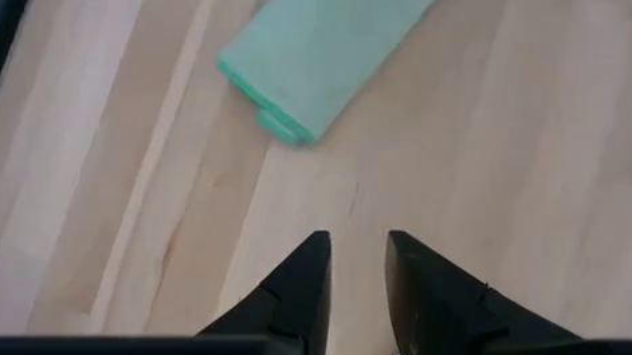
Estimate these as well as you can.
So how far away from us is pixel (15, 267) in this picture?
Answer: 34.7 centimetres.
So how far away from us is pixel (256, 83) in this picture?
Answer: 31.0 centimetres.
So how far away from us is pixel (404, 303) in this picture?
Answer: 8.5 centimetres.
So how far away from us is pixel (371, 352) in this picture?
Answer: 31.5 centimetres.
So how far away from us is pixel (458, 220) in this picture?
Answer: 31.9 centimetres.
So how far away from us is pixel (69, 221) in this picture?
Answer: 34.6 centimetres.
